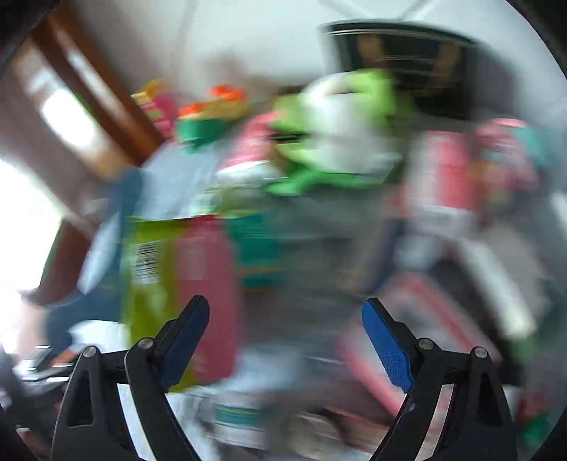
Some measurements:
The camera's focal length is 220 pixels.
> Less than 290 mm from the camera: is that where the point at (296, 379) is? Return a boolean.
True
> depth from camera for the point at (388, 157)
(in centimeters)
Approx. 17.7 cm
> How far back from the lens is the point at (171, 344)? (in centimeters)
Approx. 6.8 cm
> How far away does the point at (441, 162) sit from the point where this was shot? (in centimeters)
Approx. 14.6 cm
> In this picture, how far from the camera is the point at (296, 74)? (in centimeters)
Approx. 40.3 cm
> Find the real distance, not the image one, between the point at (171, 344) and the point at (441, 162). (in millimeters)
Approx. 226 mm
